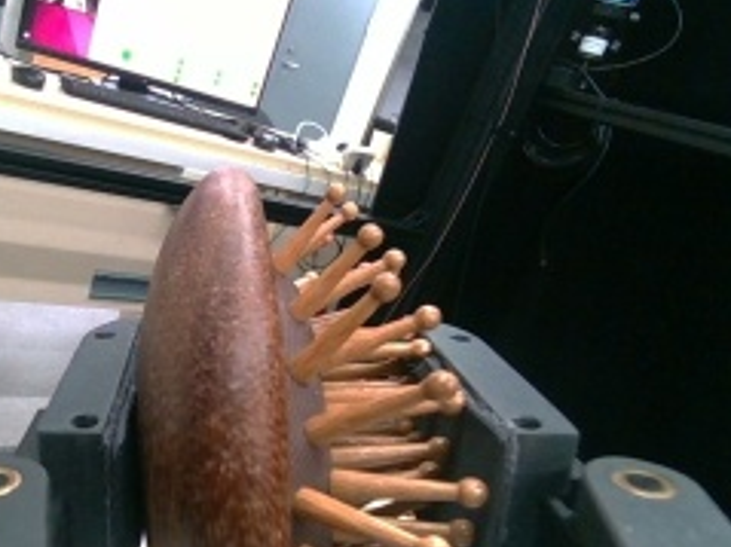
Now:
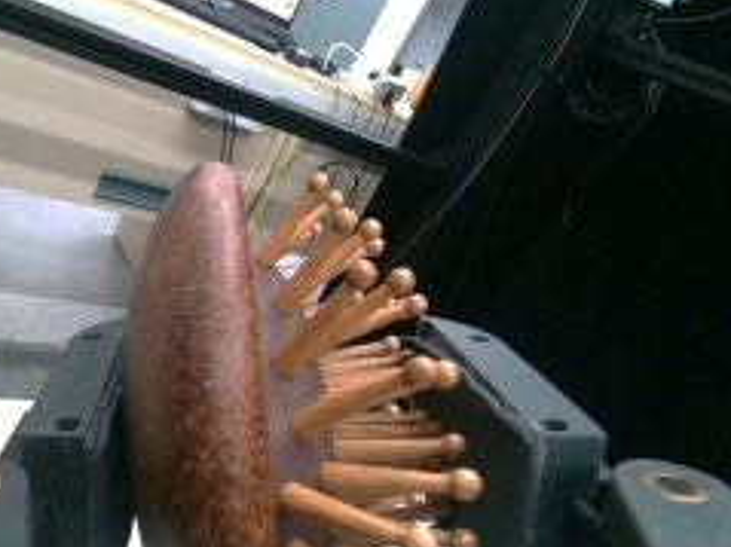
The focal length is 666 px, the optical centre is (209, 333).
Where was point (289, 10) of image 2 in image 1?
[253, 99]
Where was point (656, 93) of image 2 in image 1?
[605, 135]
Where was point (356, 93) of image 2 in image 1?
[325, 166]
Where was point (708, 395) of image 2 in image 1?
[710, 418]
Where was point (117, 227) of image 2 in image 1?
[119, 318]
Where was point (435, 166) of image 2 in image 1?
[409, 228]
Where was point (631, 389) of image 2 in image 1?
[635, 420]
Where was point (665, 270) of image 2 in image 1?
[646, 299]
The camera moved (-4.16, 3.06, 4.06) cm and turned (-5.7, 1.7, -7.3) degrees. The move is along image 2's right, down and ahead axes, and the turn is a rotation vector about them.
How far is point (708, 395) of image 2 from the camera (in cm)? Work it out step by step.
Match in image 1: (710, 418)
Lens distortion: small
Without the rotation = (710, 418) rotated by (5.7, -1.7, 7.3) degrees = (664, 410)
Disparity in x = 664 − 708 = -44 px
Pixels from centre = 664 − 209 = 455 px
Depth = (focal length × move right − pixels from centre × move ahead) / disparity = (666 × (-4.16) − 455 × 4.06) / (-44) = (-2770.56 − 1847.3) / (-44) = -4617.86 / (-44) = 105.0 cm
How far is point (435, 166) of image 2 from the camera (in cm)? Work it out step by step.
Match in image 1: (409, 228)
Lens distortion: small
Without the rotation = (409, 228) rotated by (5.7, -1.7, 7.3) degrees = (407, 186)
Disparity in x = 407 − 435 = -28 px
Pixels from centre = 407 − 209 = 198 px
Depth = (focal length × move right − pixels from centre × move ahead) / disparity = (666 × (-4.16) − 198 × 4.06) / (-28) = (-2770.56 − 803.88) / (-28) = -3574.44 / (-28) = 127.7 cm
